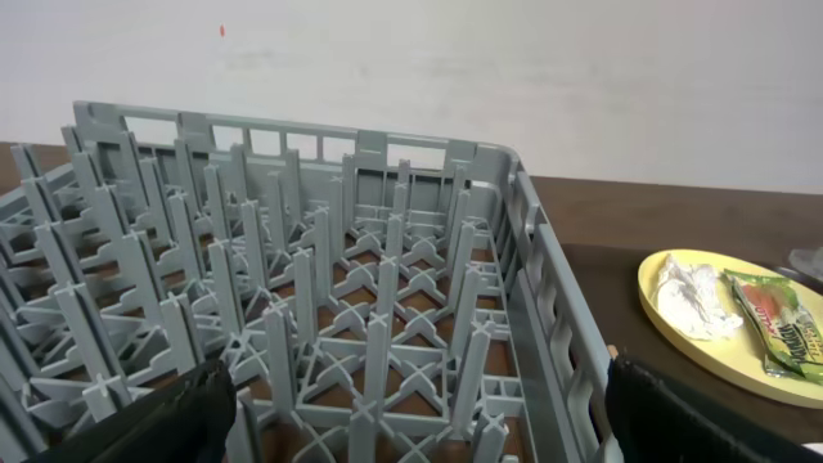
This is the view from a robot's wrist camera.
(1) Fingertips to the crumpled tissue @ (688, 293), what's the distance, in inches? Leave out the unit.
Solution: 14.4
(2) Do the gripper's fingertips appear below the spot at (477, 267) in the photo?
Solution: yes
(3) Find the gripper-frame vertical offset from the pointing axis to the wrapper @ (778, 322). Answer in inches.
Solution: 6.0 down
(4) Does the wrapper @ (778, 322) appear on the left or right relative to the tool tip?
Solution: right
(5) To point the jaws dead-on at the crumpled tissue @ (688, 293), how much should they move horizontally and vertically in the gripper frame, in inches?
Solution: 9.6 to the right / 5.5 down
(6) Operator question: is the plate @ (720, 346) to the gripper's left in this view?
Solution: no
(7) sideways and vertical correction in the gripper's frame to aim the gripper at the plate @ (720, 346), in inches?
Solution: 10.1 to the right / 6.5 down
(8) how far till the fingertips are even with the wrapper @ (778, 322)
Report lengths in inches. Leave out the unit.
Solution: 8.4
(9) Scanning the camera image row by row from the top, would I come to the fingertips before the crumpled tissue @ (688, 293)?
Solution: no
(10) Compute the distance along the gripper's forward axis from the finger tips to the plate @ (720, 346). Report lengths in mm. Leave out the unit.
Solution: 198
